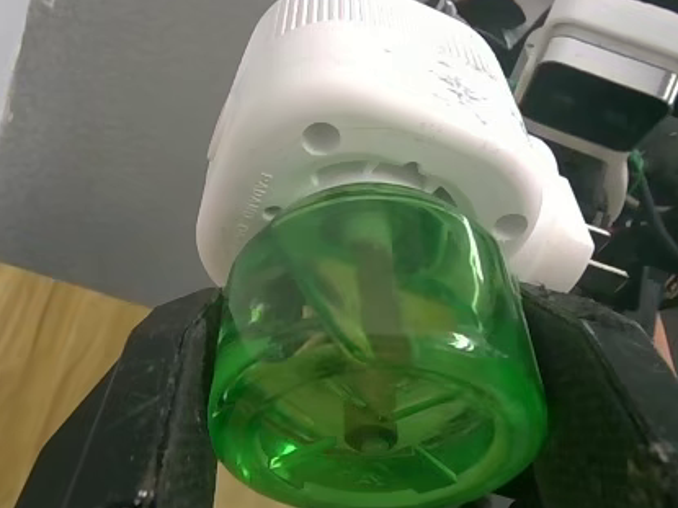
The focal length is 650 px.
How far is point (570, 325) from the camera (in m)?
0.079
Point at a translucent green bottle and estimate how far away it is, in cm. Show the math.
Position in the image: (376, 387)
Edges: (218, 350), (530, 350)
Size in the image = 530 - 218 = 312 px
Actual size ≈ 3.9 cm
Distance from the camera = focal length · actual size / size in the image = 650 · 3.9 / 312 = 8.1 cm
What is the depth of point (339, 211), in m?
0.087
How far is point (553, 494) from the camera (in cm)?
8.2
